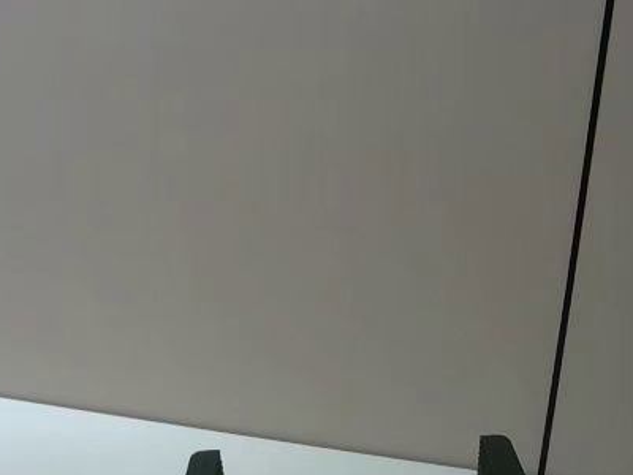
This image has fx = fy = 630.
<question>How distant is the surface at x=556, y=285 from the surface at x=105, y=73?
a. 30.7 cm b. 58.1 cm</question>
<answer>a</answer>
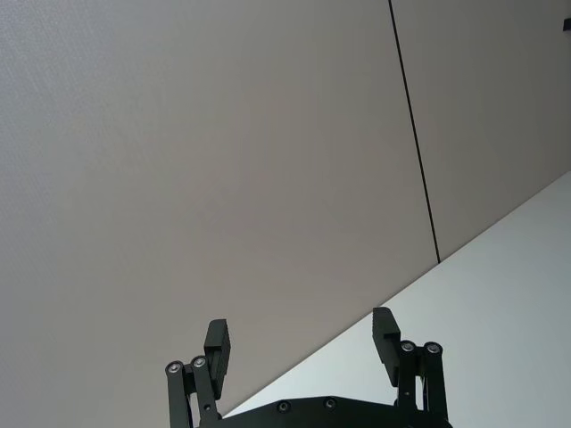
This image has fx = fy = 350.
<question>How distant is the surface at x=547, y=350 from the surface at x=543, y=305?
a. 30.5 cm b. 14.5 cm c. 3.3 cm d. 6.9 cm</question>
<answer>d</answer>
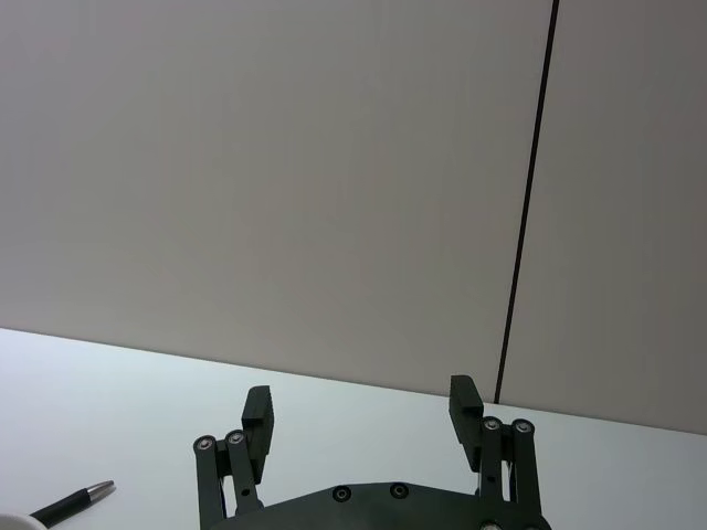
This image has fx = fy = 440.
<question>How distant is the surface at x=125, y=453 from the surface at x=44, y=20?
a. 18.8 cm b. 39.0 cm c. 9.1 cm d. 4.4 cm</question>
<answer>b</answer>
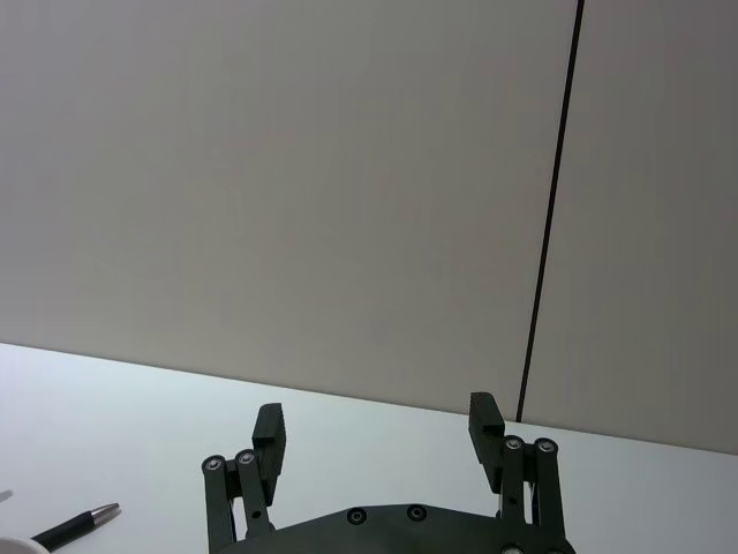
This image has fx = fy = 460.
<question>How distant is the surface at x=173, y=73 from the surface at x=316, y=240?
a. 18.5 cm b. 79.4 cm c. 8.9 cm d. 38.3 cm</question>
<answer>a</answer>
